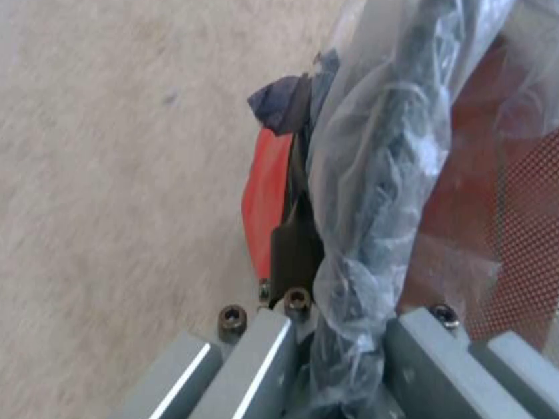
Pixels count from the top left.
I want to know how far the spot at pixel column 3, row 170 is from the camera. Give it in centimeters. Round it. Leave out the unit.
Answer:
33
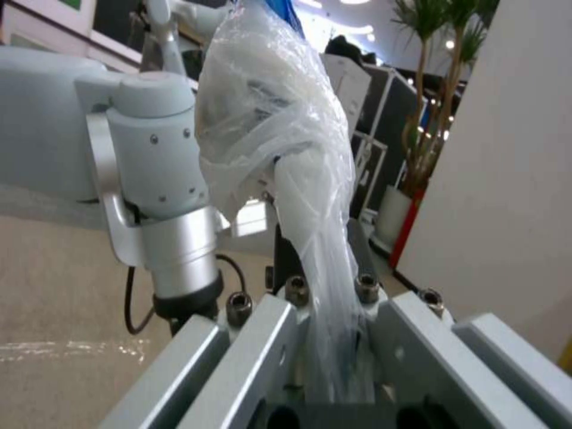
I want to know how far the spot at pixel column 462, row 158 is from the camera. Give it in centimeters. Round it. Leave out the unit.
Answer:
205
